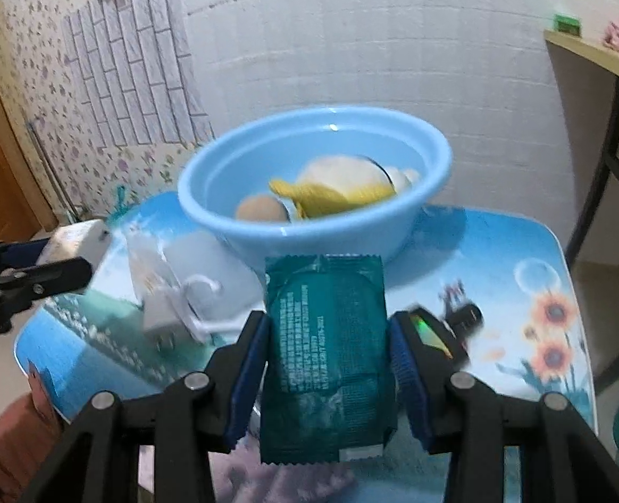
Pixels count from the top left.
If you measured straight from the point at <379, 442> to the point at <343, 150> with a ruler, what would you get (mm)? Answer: 348
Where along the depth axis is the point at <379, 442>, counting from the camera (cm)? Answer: 10.0
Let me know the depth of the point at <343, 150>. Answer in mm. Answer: 389
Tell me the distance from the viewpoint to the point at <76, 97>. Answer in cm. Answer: 97.2
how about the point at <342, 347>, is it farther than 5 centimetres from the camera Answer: yes
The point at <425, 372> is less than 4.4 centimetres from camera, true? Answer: no
